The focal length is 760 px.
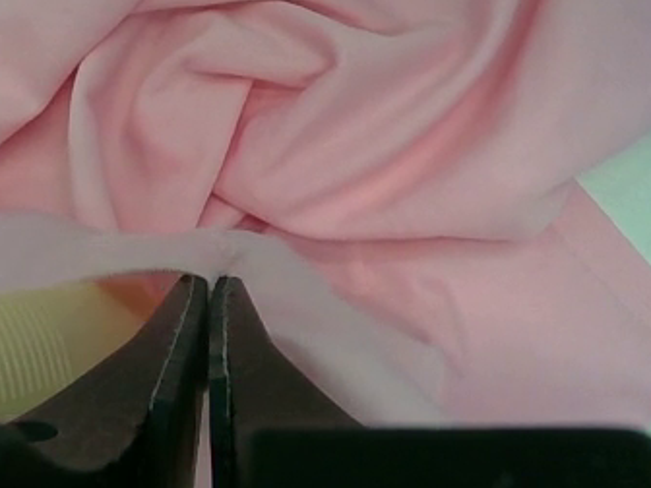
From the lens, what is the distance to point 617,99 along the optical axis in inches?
10.86

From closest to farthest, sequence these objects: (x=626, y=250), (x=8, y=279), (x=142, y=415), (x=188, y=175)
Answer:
(x=142, y=415), (x=8, y=279), (x=188, y=175), (x=626, y=250)

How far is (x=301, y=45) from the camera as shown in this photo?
10.42 inches

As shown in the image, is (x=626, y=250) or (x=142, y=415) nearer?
(x=142, y=415)

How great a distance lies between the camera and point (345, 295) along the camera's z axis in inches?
10.63

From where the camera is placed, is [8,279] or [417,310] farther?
[417,310]

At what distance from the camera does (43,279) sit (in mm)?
229

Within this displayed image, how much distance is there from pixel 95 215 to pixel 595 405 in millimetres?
193

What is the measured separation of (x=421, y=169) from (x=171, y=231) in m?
0.089

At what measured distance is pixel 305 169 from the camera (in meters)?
0.261

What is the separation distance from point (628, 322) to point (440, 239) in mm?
78

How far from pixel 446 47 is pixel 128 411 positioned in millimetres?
215

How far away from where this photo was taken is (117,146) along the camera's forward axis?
261mm

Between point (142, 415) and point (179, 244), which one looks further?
point (179, 244)

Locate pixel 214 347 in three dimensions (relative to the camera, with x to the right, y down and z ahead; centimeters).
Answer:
(-1.6, 1.5, 10.8)

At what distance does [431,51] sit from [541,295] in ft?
0.321

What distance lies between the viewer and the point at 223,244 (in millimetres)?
238

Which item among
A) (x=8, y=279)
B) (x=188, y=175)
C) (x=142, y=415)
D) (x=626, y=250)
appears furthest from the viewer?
(x=626, y=250)

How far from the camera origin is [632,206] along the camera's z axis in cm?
29.8

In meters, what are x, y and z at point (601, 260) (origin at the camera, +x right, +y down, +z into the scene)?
(0.102, 0.006, 0.295)

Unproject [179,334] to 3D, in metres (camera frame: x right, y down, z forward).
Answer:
(-0.021, 0.013, 0.110)

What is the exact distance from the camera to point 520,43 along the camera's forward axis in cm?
27.4

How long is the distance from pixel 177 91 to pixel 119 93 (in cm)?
2.1
